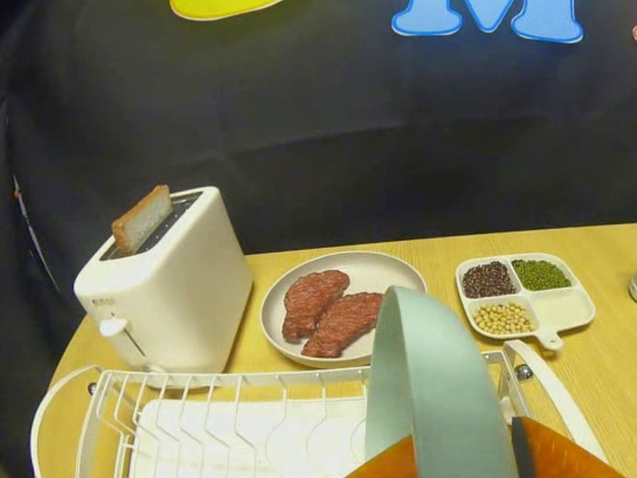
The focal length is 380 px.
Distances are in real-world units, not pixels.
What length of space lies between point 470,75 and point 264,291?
52.4 cm

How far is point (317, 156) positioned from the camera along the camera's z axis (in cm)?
66.3

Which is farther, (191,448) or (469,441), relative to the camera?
(191,448)

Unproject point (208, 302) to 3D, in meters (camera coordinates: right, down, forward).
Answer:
(-0.128, 0.073, 0.414)

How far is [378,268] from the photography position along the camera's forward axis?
528mm

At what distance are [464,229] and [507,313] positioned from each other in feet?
1.164

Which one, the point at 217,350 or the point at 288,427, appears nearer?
the point at 288,427

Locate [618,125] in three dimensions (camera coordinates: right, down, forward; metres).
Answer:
(0.582, -0.299, 0.581)

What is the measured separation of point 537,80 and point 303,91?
41.9 cm

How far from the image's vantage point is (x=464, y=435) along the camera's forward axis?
0.253 ft

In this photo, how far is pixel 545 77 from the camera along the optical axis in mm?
564

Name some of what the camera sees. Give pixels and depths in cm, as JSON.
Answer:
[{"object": "dish rack", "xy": [199, 445], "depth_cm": 31.8}, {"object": "white divided tray", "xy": [526, 296], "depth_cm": 40.5}, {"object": "white toaster", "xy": [166, 288], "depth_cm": 34.0}, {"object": "round beige dish", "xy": [375, 271], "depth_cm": 52.6}]

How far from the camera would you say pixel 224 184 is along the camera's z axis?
689 mm

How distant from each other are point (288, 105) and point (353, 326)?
0.432 m

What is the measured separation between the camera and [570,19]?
0.500 metres

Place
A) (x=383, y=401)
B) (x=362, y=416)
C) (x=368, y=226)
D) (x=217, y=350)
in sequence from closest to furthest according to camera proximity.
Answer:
(x=383, y=401), (x=362, y=416), (x=217, y=350), (x=368, y=226)

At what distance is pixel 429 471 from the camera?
7.0cm

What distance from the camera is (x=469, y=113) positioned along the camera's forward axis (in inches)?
24.12
